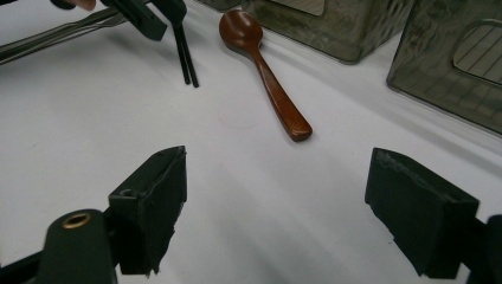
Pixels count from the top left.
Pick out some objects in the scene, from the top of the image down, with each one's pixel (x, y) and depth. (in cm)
brown wooden spoon: [239, 31]; 24.4 cm
transparent gray plastic bin: [347, 31]; 20.4 cm
transparent gray plastic bin: [448, 57]; 15.8 cm

